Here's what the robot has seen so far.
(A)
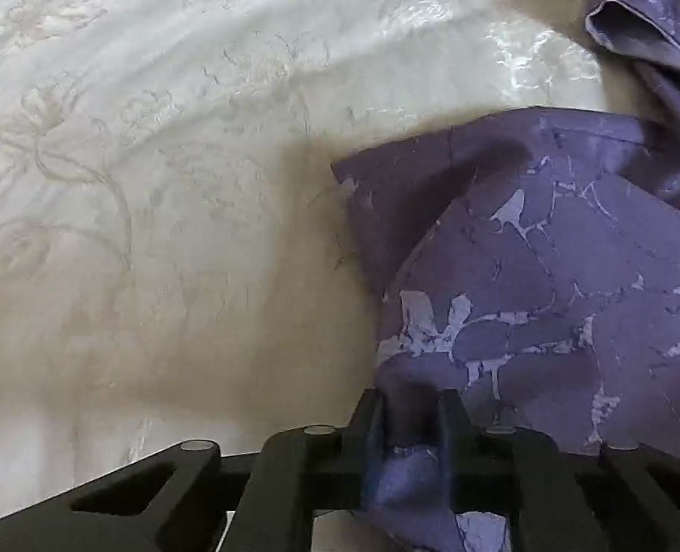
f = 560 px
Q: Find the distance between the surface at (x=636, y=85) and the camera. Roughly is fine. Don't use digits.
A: twenty-nine centimetres
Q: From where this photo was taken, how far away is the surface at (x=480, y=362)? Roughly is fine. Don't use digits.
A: sixteen centimetres
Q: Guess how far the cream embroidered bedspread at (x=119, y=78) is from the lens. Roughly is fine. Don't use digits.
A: twenty-six centimetres
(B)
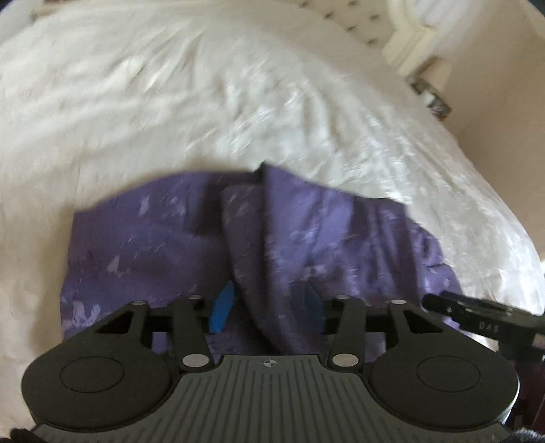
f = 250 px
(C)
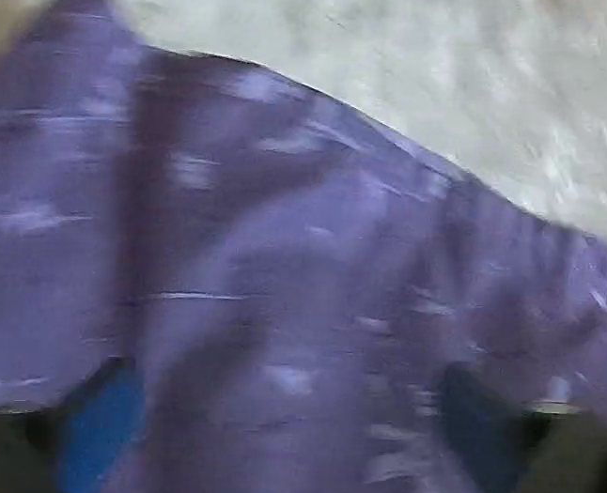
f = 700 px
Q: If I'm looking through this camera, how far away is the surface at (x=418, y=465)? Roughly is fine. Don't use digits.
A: twenty-three centimetres
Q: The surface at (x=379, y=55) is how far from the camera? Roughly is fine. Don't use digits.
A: forty centimetres
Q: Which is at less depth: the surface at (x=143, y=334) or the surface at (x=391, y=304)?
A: the surface at (x=143, y=334)
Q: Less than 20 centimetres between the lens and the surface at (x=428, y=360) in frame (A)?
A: yes
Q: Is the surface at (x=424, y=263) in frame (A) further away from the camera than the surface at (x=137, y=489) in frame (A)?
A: yes
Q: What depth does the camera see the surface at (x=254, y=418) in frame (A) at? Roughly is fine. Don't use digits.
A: seventeen centimetres
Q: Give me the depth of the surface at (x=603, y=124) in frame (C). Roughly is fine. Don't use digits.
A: forty-six centimetres
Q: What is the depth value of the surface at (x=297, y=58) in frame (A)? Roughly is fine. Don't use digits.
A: twenty-eight centimetres
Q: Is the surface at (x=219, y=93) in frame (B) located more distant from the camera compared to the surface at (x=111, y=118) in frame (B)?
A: yes
